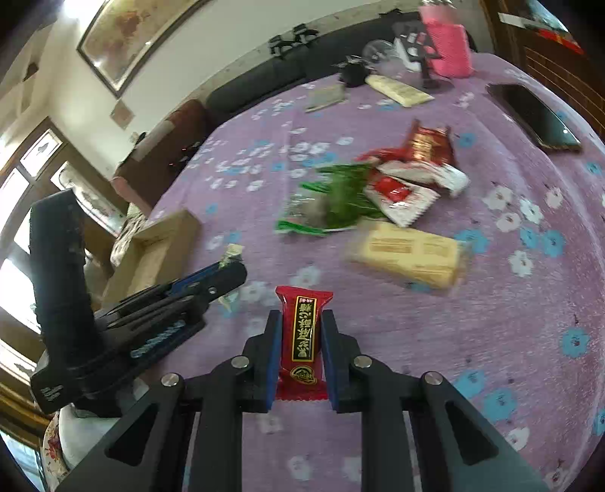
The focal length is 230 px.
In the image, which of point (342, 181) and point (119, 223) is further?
point (119, 223)

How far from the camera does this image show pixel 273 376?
77mm

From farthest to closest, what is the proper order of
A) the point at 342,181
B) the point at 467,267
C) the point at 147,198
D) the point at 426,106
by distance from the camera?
the point at 147,198
the point at 426,106
the point at 342,181
the point at 467,267

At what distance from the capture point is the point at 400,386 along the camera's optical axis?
2.52 inches

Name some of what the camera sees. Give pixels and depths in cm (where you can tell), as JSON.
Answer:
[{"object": "phone", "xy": [537, 117]}, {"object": "red snack bar", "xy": [303, 341], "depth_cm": 10.9}, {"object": "flat yellow cracker pack", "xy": [410, 254], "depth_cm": 14.2}]

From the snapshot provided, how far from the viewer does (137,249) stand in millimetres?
392

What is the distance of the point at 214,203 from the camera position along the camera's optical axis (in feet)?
1.125

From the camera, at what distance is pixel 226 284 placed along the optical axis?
156 mm

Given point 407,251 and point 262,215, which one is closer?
point 407,251

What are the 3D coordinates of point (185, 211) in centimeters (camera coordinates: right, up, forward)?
(-16.5, 6.3, 29.8)

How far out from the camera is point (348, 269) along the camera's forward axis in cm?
17.3

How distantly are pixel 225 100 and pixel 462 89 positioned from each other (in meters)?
1.594

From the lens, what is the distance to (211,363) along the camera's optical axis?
0.597 ft

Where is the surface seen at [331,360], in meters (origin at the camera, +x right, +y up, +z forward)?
(0.011, -0.040, 0.082)

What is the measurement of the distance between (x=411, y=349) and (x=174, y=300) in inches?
5.55

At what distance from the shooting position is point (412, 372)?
11.2cm

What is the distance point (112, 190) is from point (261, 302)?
3.668 m

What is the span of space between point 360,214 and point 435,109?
20.9cm
